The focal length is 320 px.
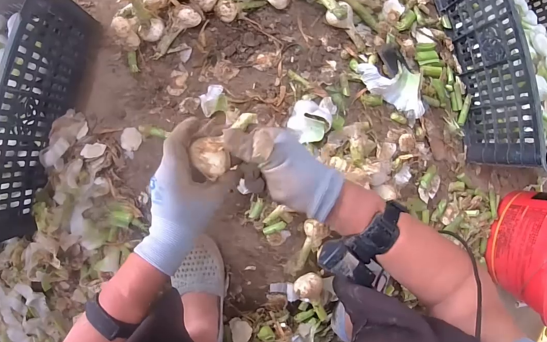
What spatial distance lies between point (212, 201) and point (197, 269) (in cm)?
22.7

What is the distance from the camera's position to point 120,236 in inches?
20.37

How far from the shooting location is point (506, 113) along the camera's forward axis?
0.46 meters

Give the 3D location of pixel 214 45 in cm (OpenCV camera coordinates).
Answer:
(-9.7, -22.6, 53.3)

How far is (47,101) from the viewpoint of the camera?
1.562 feet

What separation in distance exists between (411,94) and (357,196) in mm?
325

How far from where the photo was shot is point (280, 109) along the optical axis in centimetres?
54.2

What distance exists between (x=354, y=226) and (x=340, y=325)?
0.33 meters

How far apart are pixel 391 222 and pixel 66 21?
1.889 feet

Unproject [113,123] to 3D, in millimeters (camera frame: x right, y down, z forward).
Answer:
(-290, -93, 528)

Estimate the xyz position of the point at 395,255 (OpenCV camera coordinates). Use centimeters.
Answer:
(13.7, 8.8, 32.4)

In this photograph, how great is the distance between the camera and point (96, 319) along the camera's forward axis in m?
0.27

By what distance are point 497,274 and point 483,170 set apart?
0.23 m

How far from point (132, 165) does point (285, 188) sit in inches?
12.97

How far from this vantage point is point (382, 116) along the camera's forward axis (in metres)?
0.56

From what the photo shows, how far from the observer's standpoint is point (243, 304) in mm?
555

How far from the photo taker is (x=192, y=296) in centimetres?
49.7

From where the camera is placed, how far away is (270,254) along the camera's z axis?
0.56 meters
